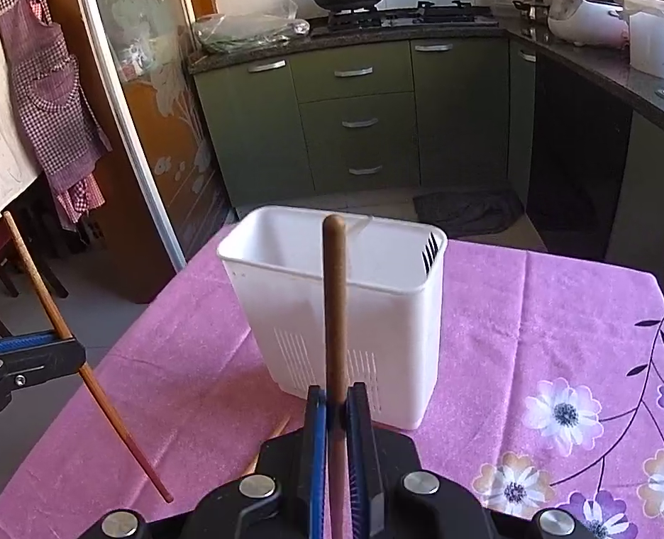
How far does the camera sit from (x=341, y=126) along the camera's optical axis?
174.2 centimetres

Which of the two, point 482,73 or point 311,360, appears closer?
point 311,360

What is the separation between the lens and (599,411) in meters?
0.304

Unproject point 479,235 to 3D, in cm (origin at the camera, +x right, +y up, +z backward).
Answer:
(59.6, 14.0, -169.5)

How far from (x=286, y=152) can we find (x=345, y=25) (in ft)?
2.016

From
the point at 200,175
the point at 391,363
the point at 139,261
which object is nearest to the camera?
the point at 391,363

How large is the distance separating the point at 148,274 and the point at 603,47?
1.804m

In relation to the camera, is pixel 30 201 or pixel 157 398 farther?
pixel 30 201

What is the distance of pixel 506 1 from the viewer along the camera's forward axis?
166.5 centimetres

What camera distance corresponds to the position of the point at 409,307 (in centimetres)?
23.5

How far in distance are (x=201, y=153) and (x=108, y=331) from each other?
2.733 feet

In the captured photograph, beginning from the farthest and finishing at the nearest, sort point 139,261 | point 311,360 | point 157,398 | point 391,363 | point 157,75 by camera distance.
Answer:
point 139,261
point 157,75
point 157,398
point 311,360
point 391,363

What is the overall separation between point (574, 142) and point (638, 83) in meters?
0.329

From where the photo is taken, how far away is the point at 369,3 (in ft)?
5.215

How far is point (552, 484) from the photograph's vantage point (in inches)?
10.46

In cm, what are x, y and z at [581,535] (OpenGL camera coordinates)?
(4.5, -4.7, -5.8)

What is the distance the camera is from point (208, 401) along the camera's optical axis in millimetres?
381

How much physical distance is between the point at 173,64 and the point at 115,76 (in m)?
0.490

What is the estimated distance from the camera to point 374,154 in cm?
182.1

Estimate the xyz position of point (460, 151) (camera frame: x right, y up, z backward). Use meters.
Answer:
(0.548, 0.512, -1.779)

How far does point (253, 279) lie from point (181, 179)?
1.408m

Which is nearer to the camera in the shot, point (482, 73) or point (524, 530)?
point (524, 530)

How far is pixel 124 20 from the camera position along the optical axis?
45.05 inches
